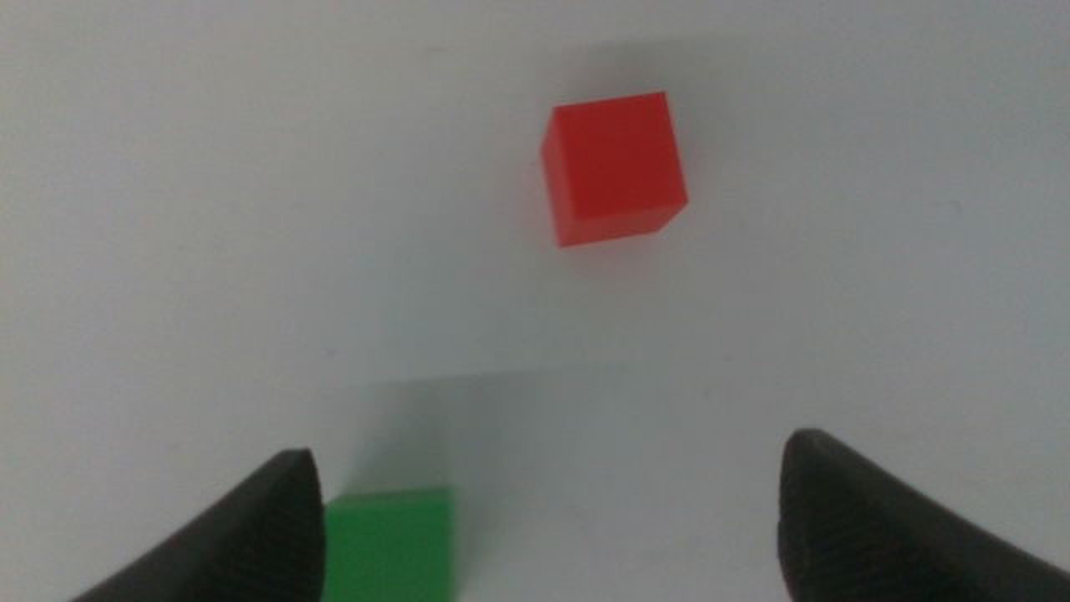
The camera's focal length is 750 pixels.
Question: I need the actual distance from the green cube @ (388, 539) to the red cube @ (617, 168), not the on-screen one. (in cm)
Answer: As the crow flies, the green cube @ (388, 539) to the red cube @ (617, 168) is 16.9 cm.

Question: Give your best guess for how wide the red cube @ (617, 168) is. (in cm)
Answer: Measured across, the red cube @ (617, 168) comes to 6.1 cm.

